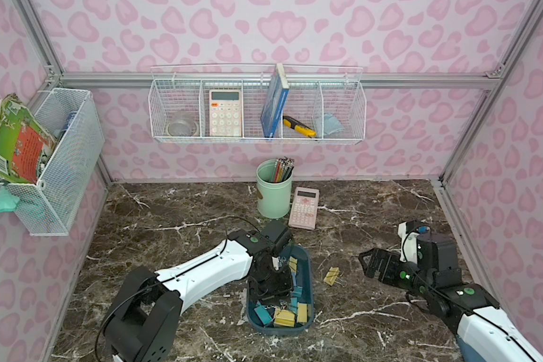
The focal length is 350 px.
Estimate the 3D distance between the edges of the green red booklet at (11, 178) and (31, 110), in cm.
16.4
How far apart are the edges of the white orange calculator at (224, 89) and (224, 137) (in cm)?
12.8
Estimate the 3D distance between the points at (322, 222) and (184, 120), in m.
0.517
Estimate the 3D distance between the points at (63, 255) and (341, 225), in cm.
82.9
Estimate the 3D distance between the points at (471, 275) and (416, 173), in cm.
41.7
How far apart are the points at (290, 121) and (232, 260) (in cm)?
53.3
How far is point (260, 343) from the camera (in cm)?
87.6
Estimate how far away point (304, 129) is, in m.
0.969
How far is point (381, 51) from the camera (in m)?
0.938
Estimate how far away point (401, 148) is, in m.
1.181
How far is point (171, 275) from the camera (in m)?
0.519
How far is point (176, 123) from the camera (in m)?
0.958
